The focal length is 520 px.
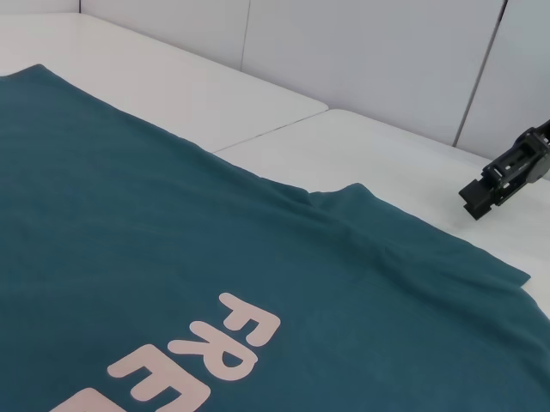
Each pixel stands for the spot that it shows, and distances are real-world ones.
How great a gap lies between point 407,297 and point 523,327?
8.5 centimetres

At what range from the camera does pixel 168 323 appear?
13.09 inches

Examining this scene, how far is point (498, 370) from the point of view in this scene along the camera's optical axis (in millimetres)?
349

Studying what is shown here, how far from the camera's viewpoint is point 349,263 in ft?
1.402

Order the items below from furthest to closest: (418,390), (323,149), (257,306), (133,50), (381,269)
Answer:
(133,50)
(323,149)
(381,269)
(257,306)
(418,390)

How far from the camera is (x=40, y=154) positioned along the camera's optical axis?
0.501m

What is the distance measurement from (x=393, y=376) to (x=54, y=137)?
1.324 ft

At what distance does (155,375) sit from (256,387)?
5.7 cm

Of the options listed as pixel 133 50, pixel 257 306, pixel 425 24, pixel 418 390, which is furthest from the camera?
pixel 133 50

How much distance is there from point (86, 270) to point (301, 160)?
0.319m

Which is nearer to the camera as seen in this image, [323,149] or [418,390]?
[418,390]

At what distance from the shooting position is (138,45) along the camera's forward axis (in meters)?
0.940

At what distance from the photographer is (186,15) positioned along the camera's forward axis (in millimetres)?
953

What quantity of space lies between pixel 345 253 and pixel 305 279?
5.5 centimetres

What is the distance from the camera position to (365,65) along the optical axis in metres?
0.803

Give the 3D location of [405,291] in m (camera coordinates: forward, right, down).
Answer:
(0.409, 0.105, 0.064)

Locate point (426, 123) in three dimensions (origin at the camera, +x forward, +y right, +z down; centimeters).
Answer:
(77.9, 23.2, -12.8)

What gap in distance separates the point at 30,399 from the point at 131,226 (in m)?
0.177

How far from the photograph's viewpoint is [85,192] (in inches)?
17.89

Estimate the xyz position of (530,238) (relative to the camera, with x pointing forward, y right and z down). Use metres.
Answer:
(0.544, 0.268, 0.030)

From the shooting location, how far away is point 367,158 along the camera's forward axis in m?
0.662

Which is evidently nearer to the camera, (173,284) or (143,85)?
(173,284)

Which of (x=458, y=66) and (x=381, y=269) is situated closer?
(x=381, y=269)
